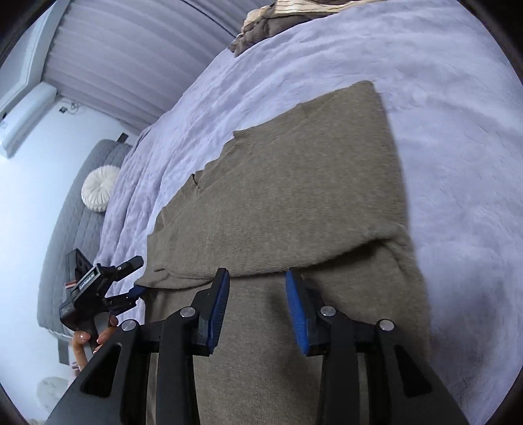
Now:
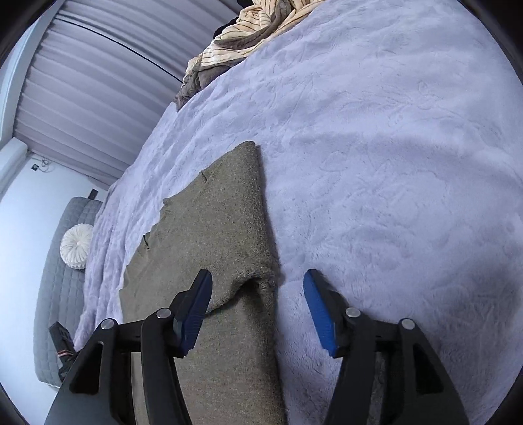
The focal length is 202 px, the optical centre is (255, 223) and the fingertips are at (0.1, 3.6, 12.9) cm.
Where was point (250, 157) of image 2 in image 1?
[372, 96]
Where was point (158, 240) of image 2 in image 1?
[218, 176]
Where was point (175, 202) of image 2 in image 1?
[254, 134]
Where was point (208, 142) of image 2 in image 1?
[303, 77]
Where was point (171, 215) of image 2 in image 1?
[245, 149]
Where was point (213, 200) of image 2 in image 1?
[322, 135]
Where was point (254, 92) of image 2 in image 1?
[366, 42]
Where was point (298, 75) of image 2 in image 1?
[417, 41]
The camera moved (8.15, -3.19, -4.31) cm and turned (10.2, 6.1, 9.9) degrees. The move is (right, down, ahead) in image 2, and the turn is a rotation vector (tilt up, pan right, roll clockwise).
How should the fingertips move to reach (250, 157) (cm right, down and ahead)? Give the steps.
Same point in image 1: (372, 96)
Lens distortion: too large to triangulate
Depth by eye: about 19.5 cm
Right of the camera: about -0.5 cm
Down from the camera: about -6.7 cm
Offset = (right, down, depth) - fingertips = (-0.5, -6.7, 19.5) - (0.1, 3.6, 12.9) = (-0.6, -10.3, 6.6) cm
Would closing now pinch that exact spot? no
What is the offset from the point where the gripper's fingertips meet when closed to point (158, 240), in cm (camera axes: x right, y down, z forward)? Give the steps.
Same point in image 1: (218, 176)
Lens distortion: too large to triangulate
Depth by eye: about 32.0 cm
Right of the camera: about -16.9 cm
Down from the camera: about 3.0 cm
Offset = (right, down, depth) - fingertips = (-16.9, 3.0, 32.0) - (0.1, 3.6, 12.9) = (-17.0, -0.6, 19.1) cm
Would closing now pinch that exact spot? no
